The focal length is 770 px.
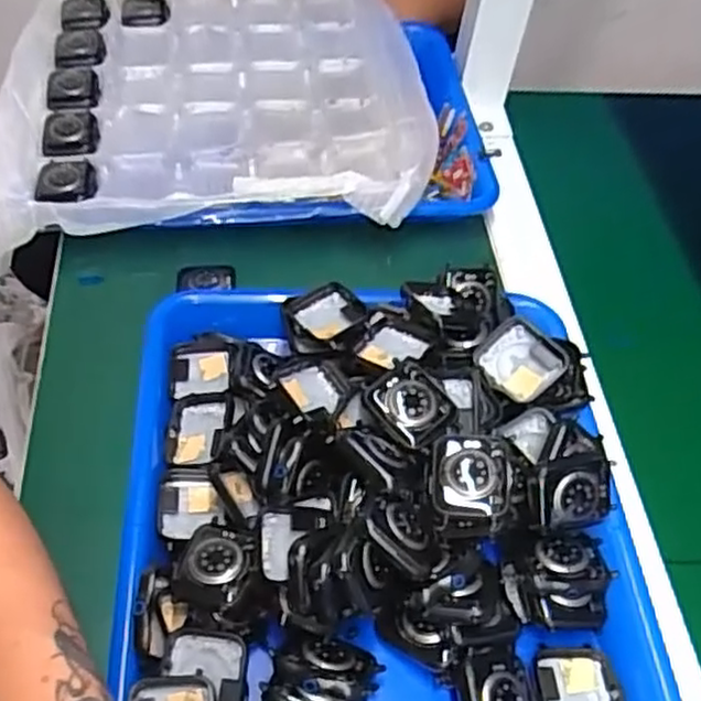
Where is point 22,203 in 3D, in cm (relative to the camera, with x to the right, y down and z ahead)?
(-20.9, -9.0, 48.4)

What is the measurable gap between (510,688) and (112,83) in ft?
1.647

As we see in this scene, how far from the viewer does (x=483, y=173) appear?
0.564 m

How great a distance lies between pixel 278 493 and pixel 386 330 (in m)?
0.122

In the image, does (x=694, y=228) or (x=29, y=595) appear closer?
(x=29, y=595)

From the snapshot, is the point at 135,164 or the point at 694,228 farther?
the point at 694,228

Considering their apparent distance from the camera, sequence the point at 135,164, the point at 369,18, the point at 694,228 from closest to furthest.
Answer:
the point at 135,164, the point at 369,18, the point at 694,228

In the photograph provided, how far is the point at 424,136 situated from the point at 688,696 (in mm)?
378

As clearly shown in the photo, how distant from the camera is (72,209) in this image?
0.486m

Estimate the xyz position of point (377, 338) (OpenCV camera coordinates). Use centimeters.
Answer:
(1.3, -0.4, 44.0)

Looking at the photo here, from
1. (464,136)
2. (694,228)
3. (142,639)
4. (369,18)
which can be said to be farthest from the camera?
(694,228)

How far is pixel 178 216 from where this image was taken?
50.2cm

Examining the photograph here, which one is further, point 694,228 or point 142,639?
point 694,228

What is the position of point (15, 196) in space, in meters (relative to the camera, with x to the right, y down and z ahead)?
(-0.215, -0.095, 0.489)

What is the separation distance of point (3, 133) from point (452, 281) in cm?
32.1

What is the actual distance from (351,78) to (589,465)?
0.366m

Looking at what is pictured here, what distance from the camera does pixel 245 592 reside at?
32.7cm

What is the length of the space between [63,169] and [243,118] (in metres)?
0.131

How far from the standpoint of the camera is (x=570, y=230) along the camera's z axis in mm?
811

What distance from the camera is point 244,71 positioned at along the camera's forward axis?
0.608 metres

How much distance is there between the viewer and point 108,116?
0.556 meters

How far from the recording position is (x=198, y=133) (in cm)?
55.2

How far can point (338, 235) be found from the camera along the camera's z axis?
556 mm
